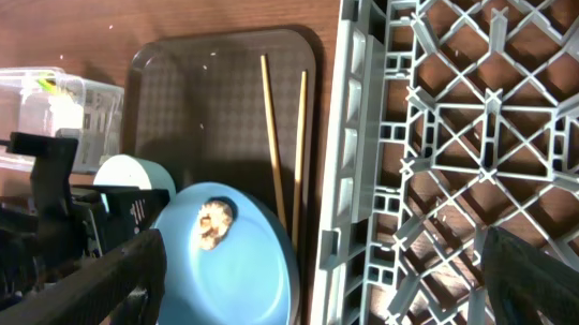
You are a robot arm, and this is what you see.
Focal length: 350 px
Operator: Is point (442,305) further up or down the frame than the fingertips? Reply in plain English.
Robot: Point (442,305) is further down in the frame.
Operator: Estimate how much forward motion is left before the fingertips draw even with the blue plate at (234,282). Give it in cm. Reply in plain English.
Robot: Projected onto the approach axis, the distance from the fingertips to the blue plate at (234,282) comes to 20.8 centimetres.
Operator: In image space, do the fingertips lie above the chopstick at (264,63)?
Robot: No.
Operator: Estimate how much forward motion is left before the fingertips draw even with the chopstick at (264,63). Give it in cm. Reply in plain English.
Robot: Projected onto the approach axis, the distance from the fingertips to the chopstick at (264,63) comes to 32.1 centimetres.
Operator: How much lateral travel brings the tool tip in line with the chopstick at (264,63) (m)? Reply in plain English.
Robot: For the fingers to line up with the chopstick at (264,63), the hand should shift 0.073 metres to the left.
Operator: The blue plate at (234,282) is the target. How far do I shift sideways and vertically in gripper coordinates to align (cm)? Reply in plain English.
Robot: The in-plane displacement from the gripper axis to the blue plate at (234,282) amounts to 10.4 centimetres to the left and 24.3 centimetres down.
